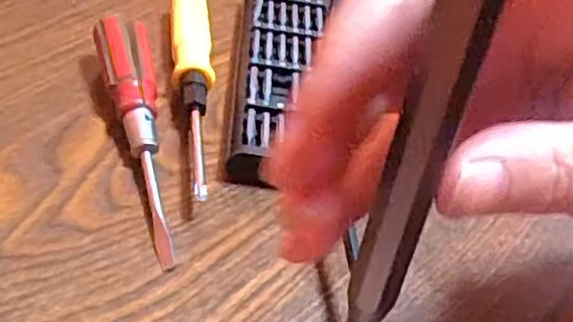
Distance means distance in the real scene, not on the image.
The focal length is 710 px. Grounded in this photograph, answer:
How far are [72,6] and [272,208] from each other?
0.177m

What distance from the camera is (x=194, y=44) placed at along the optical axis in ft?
1.174

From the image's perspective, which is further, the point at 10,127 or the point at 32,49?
the point at 32,49

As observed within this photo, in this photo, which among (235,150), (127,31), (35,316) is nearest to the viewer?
(35,316)

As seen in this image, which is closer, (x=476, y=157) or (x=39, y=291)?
(x=476, y=157)

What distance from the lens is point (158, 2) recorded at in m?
0.410

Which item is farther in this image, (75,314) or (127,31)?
(127,31)

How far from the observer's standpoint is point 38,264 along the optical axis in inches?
10.10

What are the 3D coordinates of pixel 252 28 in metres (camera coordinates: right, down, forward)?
(-0.018, -0.071, 0.382)

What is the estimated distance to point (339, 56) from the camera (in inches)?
4.89

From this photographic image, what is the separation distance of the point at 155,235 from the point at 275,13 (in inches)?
6.78

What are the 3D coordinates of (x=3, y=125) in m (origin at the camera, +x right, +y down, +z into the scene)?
(-0.125, -0.016, 0.309)

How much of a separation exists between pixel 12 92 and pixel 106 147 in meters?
0.058

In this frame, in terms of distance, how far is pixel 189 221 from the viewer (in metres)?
0.287

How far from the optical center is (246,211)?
298 mm

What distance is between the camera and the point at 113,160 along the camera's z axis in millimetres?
306

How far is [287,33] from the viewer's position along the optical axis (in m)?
0.385

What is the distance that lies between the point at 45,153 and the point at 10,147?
1.5 centimetres

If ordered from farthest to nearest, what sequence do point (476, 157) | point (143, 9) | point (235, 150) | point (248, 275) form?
1. point (143, 9)
2. point (235, 150)
3. point (248, 275)
4. point (476, 157)

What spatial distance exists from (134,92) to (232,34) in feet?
0.327

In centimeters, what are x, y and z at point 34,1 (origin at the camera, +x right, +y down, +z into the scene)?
(-13.8, -8.7, 38.5)

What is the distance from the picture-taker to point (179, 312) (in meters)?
0.254

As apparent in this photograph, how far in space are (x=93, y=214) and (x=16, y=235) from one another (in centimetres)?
3.0
